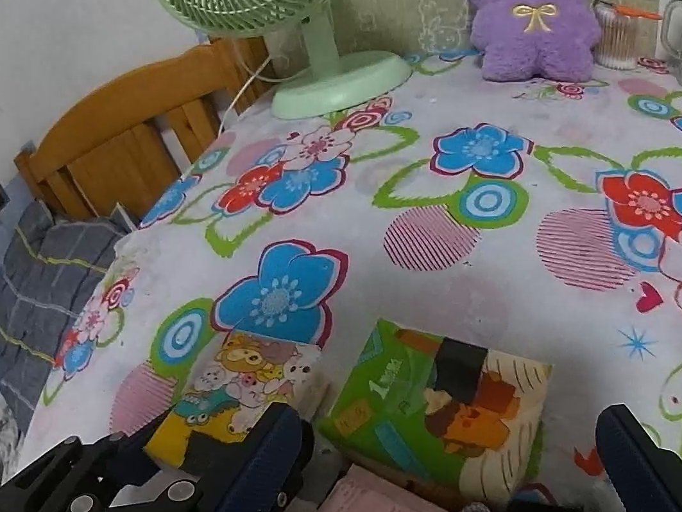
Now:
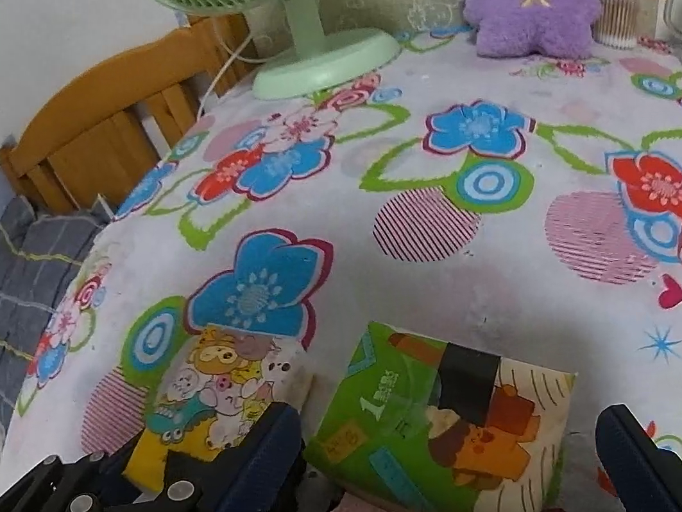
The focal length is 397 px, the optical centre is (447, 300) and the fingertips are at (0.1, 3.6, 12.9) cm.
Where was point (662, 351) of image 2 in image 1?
[637, 349]
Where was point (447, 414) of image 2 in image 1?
[441, 394]
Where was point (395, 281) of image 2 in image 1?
[402, 287]
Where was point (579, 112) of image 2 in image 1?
[574, 134]
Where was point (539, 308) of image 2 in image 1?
[526, 311]
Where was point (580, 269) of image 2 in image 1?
[565, 277]
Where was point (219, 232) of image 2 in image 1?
[244, 242]
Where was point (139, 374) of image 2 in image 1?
[168, 366]
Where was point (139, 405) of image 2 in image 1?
[167, 393]
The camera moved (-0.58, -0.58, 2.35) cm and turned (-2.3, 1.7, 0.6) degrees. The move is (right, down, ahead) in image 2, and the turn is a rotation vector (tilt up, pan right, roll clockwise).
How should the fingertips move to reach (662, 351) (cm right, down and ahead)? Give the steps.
Match in image 1: (637, 349)
Lens distortion: too large to triangulate
Estimated depth ~ 14.0 cm
Right of the camera ~ 8.5 cm
Down from the camera ~ 2.0 cm
Offset = (right, down, depth) - fingertips = (8.5, 2.0, 14.0) - (0.1, 3.6, 12.9) = (8.4, -1.6, 1.1) cm
Between the fingers? no
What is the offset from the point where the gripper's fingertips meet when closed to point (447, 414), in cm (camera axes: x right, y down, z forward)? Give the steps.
Match in image 1: (441, 394)
Lens distortion: small
Corrected for the turn = (441, 394) rotated by (2.3, -1.7, -0.6) degrees = (430, 378)
Disparity in y = 378 - 414 = -36 px
Pixels from centre = 378 - 300 = 78 px
Depth = (focal length * move down - pixels from centre * move ahead) / disparity = (397 * (-0.58) - 78 * 2.35) / (-36) = (-230.26 - 183.3) / (-36) = -413.56 / (-36) = 11.5 cm
Right of the camera = (x - centre x) * depth / focal length = (447 - 447) * 11.5 / 397 = 0.0 cm
Down from the camera = (y - centre y) * depth / focal length = (414 - 300) * 11.5 / 397 = 3.3 cm
Offset = (right, down, depth) - fingertips = (0.0, 3.3, 11.5) - (0.1, 3.6, 12.9) = (-0.1, -0.3, -1.4) cm
Between the fingers? yes
